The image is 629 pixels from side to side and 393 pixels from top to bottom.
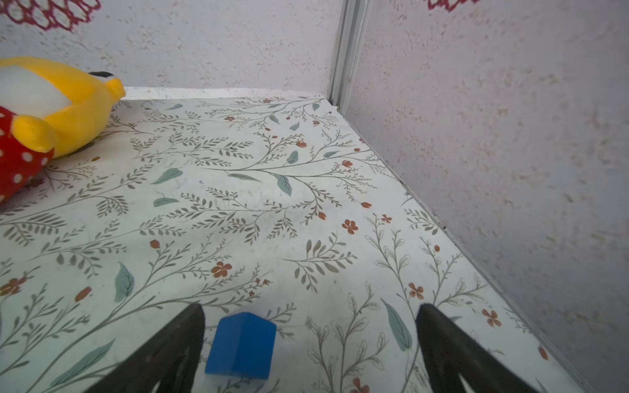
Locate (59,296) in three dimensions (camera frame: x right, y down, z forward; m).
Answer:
(-0.178, 0.069, 0.155)

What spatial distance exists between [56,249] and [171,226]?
8.1 centimetres

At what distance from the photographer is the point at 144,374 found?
0.207 ft

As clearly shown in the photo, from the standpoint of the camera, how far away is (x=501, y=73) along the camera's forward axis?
22.2 cm

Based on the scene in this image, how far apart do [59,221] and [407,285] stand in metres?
0.31

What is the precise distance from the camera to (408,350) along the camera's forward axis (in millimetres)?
160

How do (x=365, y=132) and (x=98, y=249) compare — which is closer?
(x=98, y=249)

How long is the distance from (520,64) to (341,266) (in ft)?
0.81

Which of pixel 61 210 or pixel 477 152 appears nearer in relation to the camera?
pixel 61 210

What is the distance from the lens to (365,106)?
0.42 meters

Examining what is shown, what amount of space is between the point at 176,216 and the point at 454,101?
13.22 inches

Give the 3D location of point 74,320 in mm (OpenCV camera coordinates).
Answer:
(-159, 80, 147)

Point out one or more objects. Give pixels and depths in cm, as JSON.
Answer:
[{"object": "blue block", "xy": [241, 343], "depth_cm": 13.5}]

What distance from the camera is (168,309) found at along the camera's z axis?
0.16m

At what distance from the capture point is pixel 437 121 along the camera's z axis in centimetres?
29.2

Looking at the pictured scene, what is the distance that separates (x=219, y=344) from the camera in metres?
0.14

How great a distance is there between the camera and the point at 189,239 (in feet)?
0.65

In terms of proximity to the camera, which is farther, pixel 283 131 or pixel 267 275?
pixel 283 131
